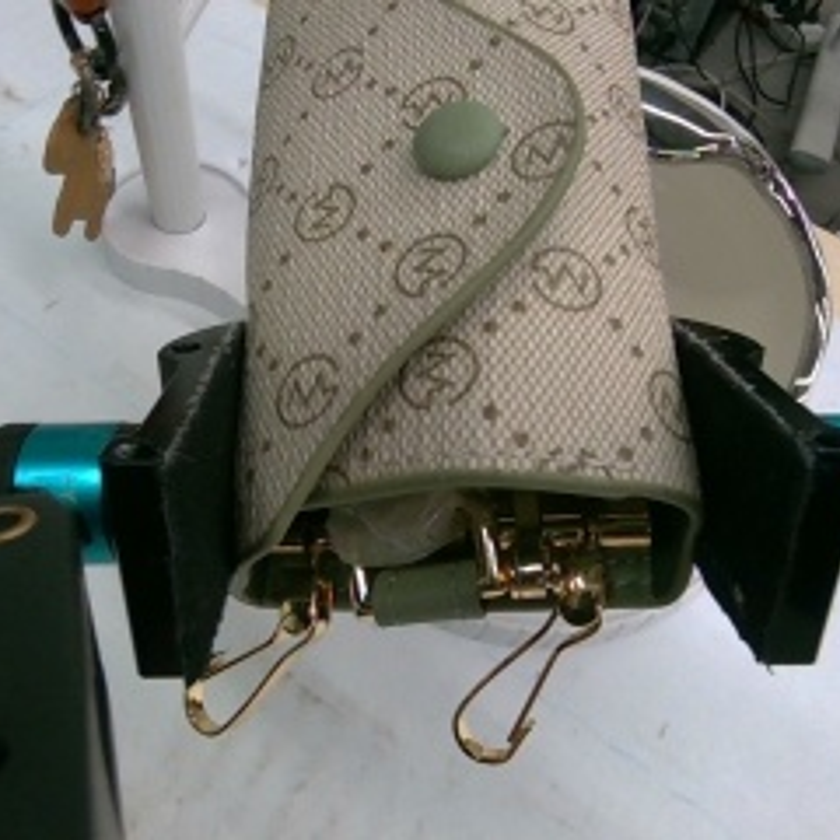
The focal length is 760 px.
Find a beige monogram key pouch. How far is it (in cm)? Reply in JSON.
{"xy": [460, 358], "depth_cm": 8.7}
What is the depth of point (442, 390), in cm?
8.6
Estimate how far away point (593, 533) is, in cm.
9.3
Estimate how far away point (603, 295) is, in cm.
9.1
